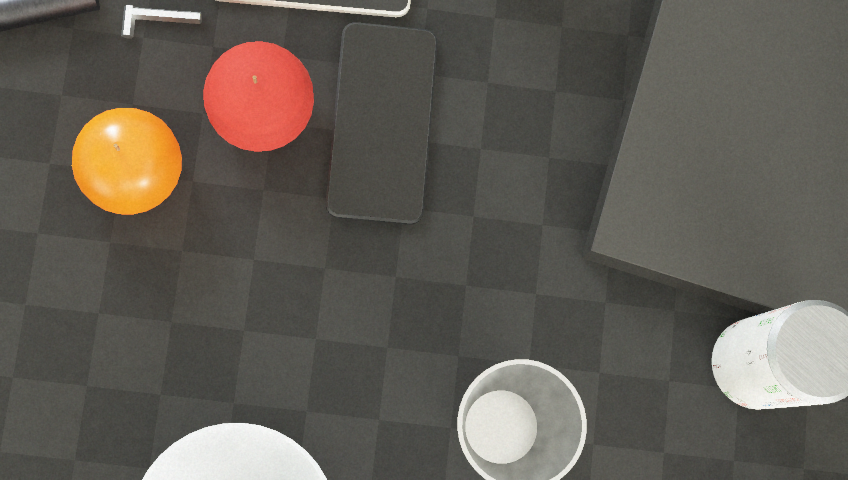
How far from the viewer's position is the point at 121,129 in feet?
2.61

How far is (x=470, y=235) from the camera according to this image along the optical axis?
86.8cm

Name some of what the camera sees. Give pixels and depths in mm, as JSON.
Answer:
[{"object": "phone", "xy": [382, 124], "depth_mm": 869}, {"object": "can", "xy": [785, 357], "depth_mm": 744}]

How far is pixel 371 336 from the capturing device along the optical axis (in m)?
0.85

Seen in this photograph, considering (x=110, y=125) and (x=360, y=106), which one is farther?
(x=360, y=106)

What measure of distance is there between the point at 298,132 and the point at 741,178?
12.56 inches

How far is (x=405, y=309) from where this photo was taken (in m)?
0.85

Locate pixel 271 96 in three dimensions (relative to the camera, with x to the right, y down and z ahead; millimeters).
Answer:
(-103, -97, 803)

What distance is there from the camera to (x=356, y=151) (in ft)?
2.83

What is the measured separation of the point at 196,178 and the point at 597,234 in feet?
0.96

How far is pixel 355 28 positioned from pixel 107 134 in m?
0.20

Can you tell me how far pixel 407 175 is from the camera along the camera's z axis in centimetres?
86.3

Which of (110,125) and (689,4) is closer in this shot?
(110,125)

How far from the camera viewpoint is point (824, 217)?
0.85m

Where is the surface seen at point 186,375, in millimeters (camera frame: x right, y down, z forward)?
(-168, 96, 836)

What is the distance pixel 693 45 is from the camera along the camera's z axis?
868 millimetres

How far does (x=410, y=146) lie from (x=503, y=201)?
80mm
